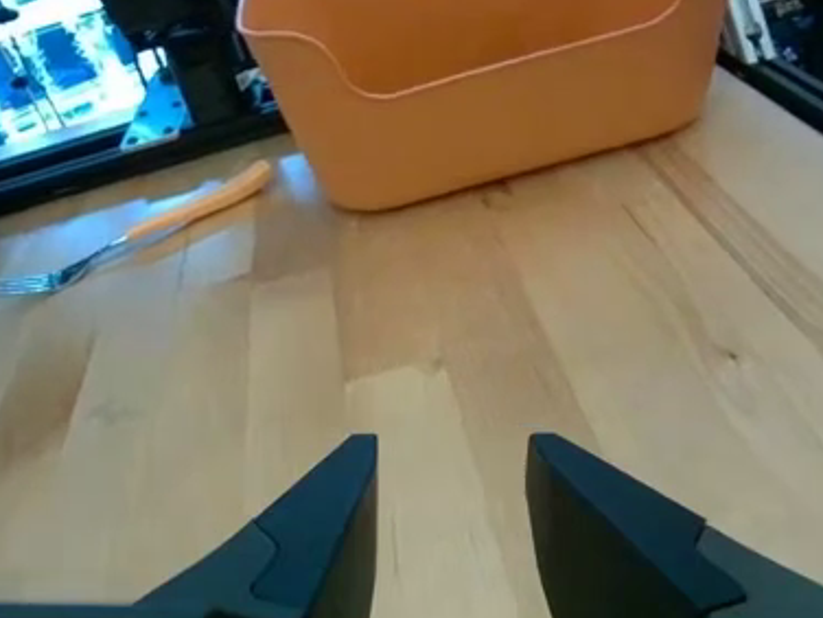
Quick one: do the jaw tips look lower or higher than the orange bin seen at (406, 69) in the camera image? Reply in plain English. In the camera image, the jaw tips appear lower than the orange bin seen at (406, 69).
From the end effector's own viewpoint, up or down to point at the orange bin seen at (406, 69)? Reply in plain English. In my own camera frame, to point at the orange bin I have to go up.
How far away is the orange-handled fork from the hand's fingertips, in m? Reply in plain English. The orange-handled fork lies roughly 0.422 metres from the fingertips.
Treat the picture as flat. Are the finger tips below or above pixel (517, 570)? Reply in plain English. The finger tips appear above pixel (517, 570) in the picture.
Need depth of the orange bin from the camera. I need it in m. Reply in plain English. From the look of it, the orange bin is 0.506 metres from the camera.
